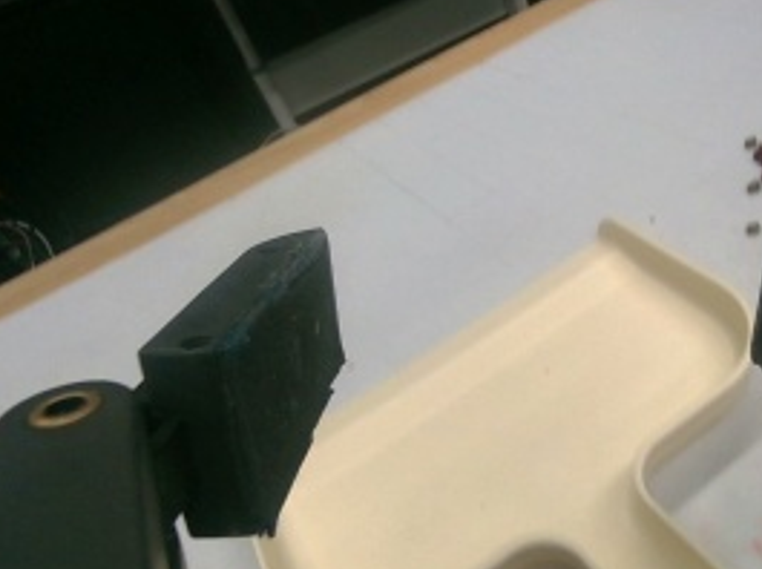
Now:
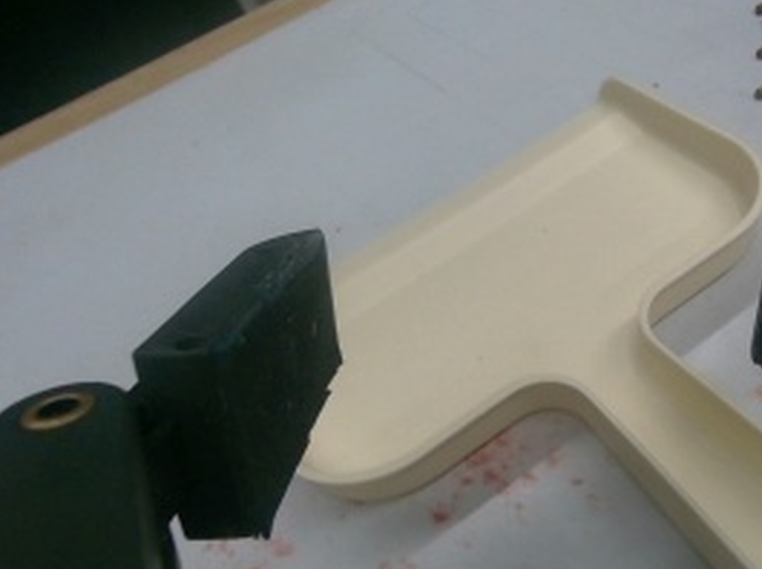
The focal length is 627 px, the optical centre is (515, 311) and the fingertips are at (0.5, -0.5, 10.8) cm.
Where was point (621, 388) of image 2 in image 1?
[615, 548]
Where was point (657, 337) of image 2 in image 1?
[650, 495]
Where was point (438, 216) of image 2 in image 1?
[445, 356]
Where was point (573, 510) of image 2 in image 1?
out of view
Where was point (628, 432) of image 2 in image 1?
out of view
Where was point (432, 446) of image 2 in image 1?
out of view
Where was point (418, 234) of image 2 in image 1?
[426, 374]
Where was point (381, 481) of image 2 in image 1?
out of view
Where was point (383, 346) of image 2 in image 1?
[388, 494]
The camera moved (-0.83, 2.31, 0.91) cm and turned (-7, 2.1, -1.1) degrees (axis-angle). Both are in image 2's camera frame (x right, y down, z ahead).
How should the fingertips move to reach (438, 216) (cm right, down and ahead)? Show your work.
Same point in image 1: (445, 356)
Lens distortion: small
With the camera's turn undone = (445, 356) rotated by (7, -2.1, 1.1) degrees = (422, 278)
Parallax in y = 278 - 216 = 62 px
Pixels from centre = 278 - 311 = -33 px
Depth = (focal length * move down - pixels from centre * move ahead) / parallax = (627 * 2.31 - (-33) * 0.91) / 62 = (1448.37 - (-30.03)) / 62 = 1478.4 / 62 = 23.8 cm
Right of the camera = (x - centre x) * depth / focal length = (438 - 515) * 23.8 / 627 = -2.9 cm
Down from the camera = (y - centre y) * depth / focal length = (216 - 311) * 23.8 / 627 = -3.6 cm
From the fingertips = (right, down, depth) - fingertips = (-2.9, -3.6, 23.8) - (0.5, -0.5, 10.8) = (-3.4, -3.1, 13.0) cm
Would the fingertips close on that exact spot? no
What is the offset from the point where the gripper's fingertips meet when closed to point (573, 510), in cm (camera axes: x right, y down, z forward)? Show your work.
Same point in image 1: out of view, so can't triangulate
Depth by eye ≈ 16.1 cm
Right of the camera = (x - centre x) * depth / focal length = (573 - 515) * 16.1 / 627 = 1.5 cm
Down from the camera = (y - centre y) * depth / focal length = (510 - 311) * 16.1 / 627 = 5.1 cm
From the fingertips = (right, down, depth) - fingertips = (1.5, 5.1, 16.1) - (0.5, -0.5, 10.8) = (1.0, 5.6, 5.3) cm
Would the fingertips close on that exact spot? no
